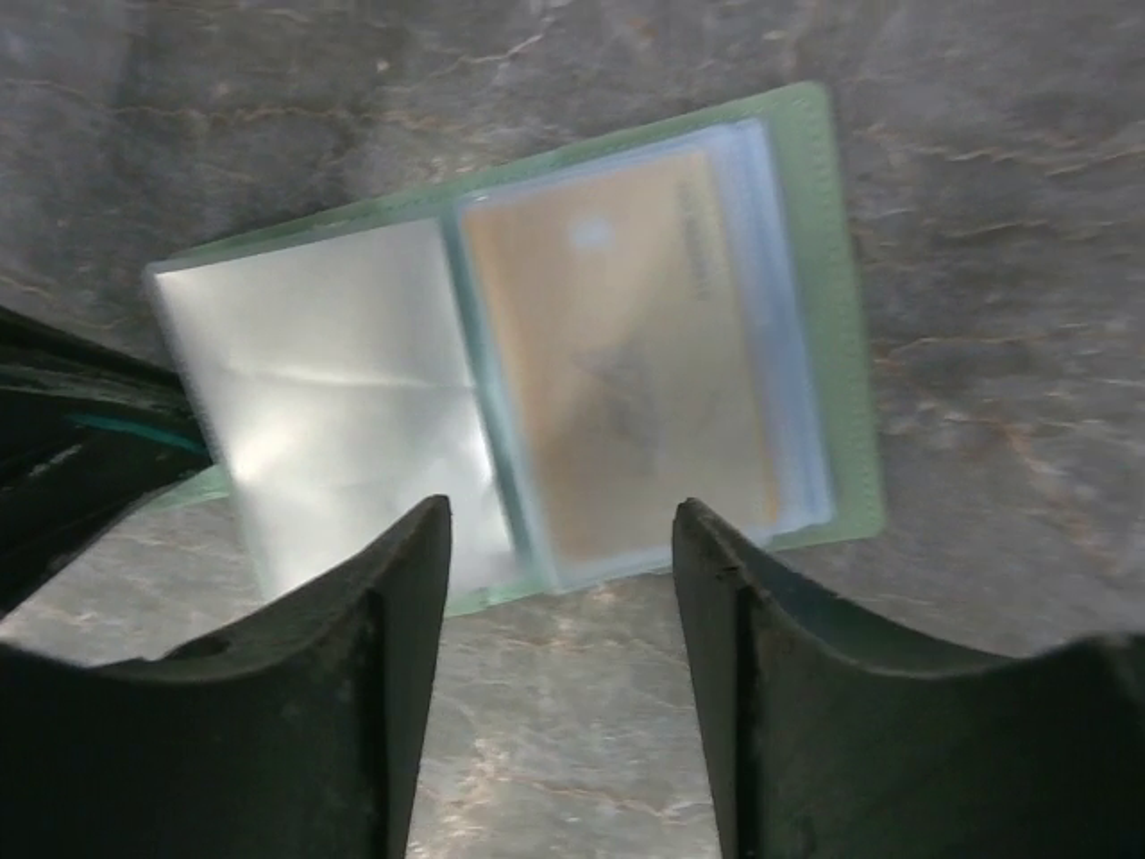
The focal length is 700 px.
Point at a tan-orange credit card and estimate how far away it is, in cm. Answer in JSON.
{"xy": [605, 276], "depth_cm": 15.7}
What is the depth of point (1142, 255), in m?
0.152
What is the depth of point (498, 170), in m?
0.162
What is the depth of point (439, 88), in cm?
15.8
